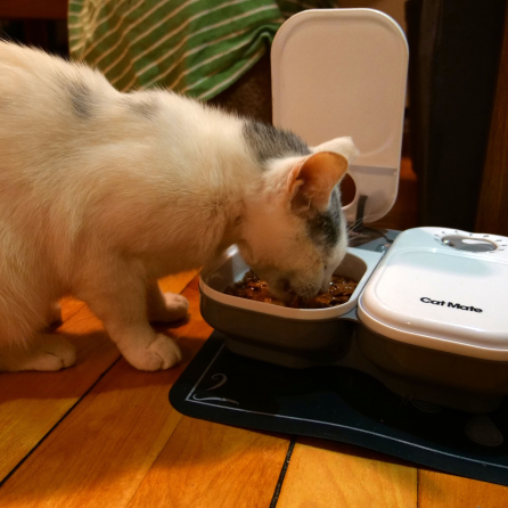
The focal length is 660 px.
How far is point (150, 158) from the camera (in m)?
0.50
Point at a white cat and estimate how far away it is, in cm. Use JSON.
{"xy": [40, 212], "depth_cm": 51.3}
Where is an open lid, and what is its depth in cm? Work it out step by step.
Location: (346, 93)
Edges: (317, 9), (385, 214)
Span in pixels = √((385 - 317)² + (214 - 9)²) = 216 px
Actual span ≈ 22.8 cm
Distance from the camera = focal length · actual span / span in pixels = 660 · 22.8 / 216 = 69.7 cm
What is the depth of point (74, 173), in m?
0.51
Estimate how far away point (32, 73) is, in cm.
53.4
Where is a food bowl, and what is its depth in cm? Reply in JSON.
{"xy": [408, 317], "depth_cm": 46.4}
